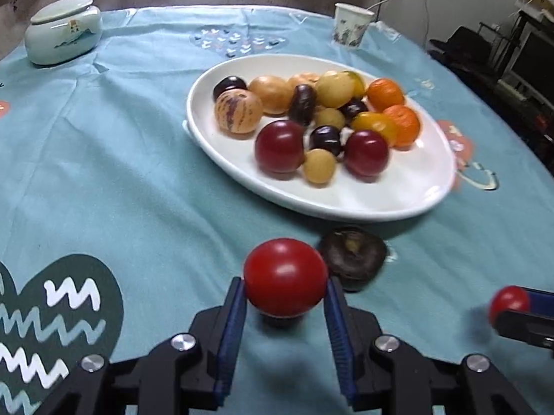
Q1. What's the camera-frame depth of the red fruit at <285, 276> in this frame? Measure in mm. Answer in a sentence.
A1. Looking through the camera, the red fruit at <285, 276> is about 106 mm away.

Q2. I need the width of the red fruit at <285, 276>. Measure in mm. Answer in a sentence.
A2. In reality, the red fruit at <285, 276> is 31 mm wide.

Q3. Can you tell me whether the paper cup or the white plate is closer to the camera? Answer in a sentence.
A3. Of the paper cup and the white plate, the camera is closer to the white plate.

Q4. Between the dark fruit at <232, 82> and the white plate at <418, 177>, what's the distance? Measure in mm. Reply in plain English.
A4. Straight-line distance, the dark fruit at <232, 82> to the white plate at <418, 177>: 197 mm.

